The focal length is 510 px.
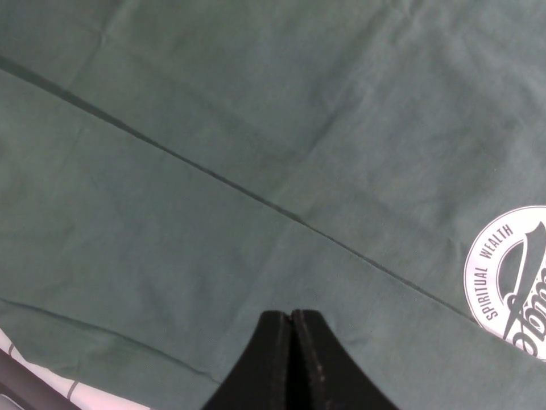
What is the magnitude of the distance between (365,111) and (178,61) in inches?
4.88

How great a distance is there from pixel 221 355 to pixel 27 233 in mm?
150

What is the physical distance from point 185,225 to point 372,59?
15.2cm

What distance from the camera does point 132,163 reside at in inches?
12.99

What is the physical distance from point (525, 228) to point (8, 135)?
0.33m

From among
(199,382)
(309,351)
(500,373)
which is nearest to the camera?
(309,351)

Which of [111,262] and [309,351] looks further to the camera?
[111,262]

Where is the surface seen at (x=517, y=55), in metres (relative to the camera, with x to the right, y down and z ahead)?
(0.142, -0.086, 0.301)

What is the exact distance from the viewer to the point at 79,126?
34.0 cm

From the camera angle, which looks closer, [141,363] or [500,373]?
[500,373]

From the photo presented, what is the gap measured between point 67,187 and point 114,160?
0.04 meters

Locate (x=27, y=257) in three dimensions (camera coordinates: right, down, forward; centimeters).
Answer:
(-15.9, 3.4, 33.4)

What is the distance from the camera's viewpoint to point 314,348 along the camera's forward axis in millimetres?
94

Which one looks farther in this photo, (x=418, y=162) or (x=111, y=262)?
(x=111, y=262)

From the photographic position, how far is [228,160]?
0.32 metres

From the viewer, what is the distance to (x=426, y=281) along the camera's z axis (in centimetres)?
29.0

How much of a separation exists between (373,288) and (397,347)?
35 millimetres

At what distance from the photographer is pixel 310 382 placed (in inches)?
3.29

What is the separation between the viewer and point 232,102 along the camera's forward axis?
1.063 feet

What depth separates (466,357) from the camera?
0.28 meters

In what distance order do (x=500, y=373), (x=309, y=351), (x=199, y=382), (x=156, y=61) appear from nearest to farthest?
(x=309, y=351), (x=500, y=373), (x=199, y=382), (x=156, y=61)

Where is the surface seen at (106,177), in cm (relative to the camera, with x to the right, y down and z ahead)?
(-10.7, -1.7, 33.2)

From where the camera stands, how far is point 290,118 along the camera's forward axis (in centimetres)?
31.6
